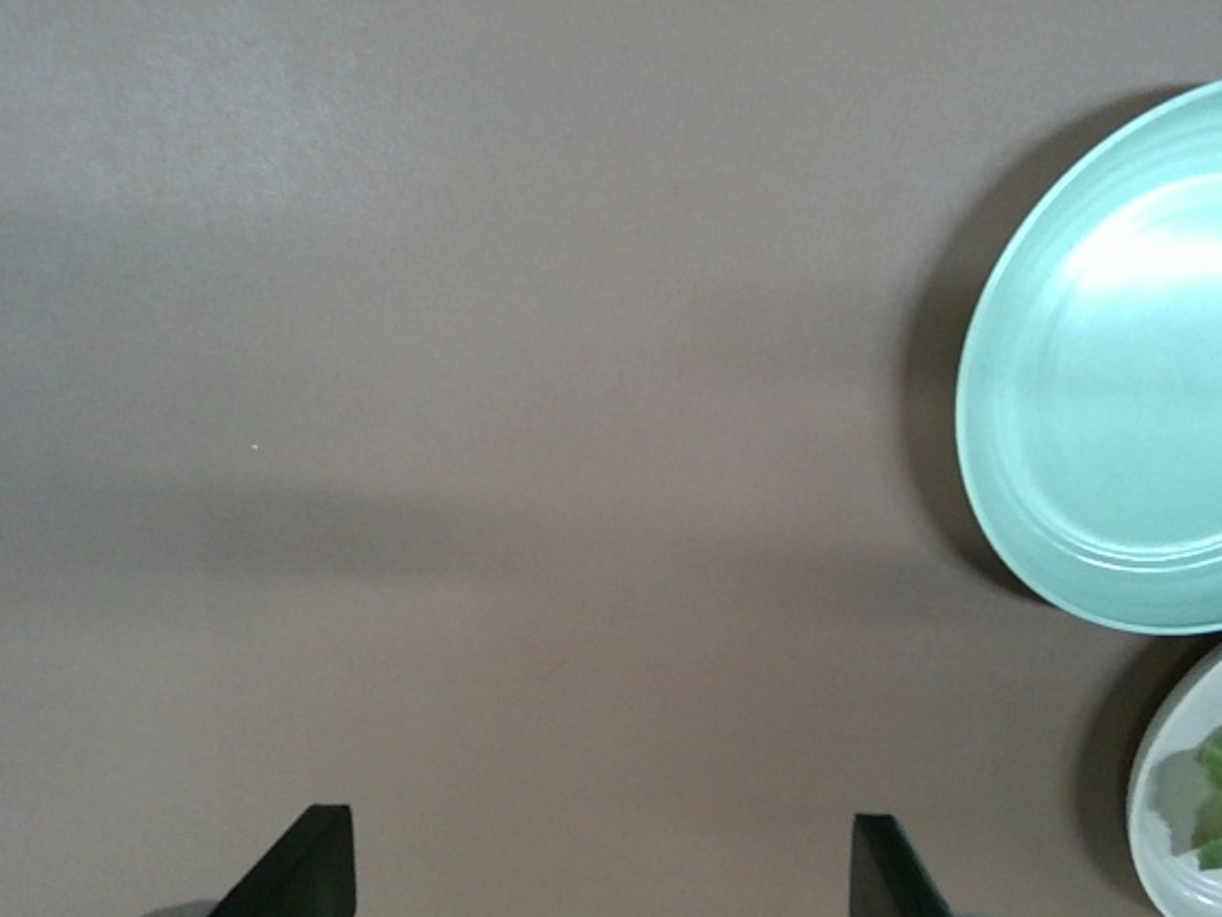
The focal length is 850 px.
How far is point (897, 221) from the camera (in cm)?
30.0
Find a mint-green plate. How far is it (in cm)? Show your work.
Location: (1153, 398)
Edges: (1152, 110), (1152, 632)
Size in pixels = 632 - 110 = 522 px
Physical size ≈ 19.0 cm
Depth = focal length × physical size / size in pixels = 850 × 19.0 / 522 = 30.9 cm
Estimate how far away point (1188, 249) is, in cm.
30.1
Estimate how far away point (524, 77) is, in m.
0.281
